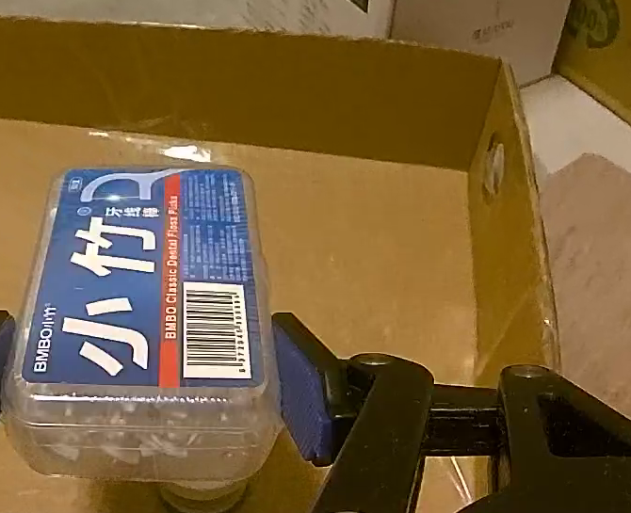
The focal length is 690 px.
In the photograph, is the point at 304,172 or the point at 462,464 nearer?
the point at 462,464

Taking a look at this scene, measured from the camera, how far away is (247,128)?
0.306 meters

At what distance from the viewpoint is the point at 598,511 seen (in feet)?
0.216

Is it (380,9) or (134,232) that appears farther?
(380,9)

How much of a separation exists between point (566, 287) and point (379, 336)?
87mm

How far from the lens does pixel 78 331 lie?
121 millimetres

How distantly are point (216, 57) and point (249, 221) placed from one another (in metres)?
0.149

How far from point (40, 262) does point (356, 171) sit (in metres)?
0.196

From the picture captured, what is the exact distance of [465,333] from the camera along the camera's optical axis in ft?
0.874

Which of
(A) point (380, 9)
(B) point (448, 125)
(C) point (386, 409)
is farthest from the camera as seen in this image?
(B) point (448, 125)

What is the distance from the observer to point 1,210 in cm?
27.9

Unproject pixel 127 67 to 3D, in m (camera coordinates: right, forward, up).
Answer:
(-0.079, 0.284, 0.080)

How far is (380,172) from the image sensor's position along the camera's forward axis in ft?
1.025

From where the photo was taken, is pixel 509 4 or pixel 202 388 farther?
pixel 509 4

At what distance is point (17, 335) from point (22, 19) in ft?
0.649

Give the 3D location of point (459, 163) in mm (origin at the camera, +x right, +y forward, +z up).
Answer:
(65, 312, 40)

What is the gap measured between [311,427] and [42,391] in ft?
0.148

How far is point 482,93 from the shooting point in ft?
0.922

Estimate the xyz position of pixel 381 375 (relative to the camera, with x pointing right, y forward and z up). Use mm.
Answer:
(10, 100, -17)

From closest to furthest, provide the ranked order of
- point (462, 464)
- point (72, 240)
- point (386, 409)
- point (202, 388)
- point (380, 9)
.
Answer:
point (386, 409) → point (202, 388) → point (72, 240) → point (462, 464) → point (380, 9)

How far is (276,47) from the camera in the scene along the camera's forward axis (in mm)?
272

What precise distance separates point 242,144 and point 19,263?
11.2 centimetres

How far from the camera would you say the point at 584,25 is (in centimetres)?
35.0
